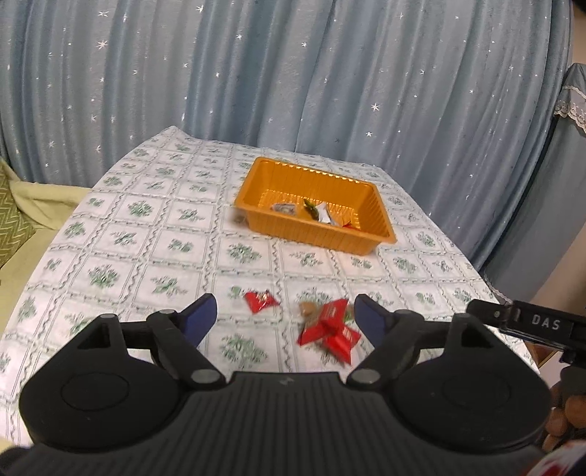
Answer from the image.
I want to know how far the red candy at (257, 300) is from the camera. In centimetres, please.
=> The camera is 33.8 centimetres from the red candy at (257, 300).
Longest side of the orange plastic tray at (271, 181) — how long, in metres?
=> About 0.273 metres.
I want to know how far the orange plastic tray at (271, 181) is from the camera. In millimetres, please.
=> I'd estimate 591 millimetres.
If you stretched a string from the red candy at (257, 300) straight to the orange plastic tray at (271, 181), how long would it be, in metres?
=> approx 0.321 metres
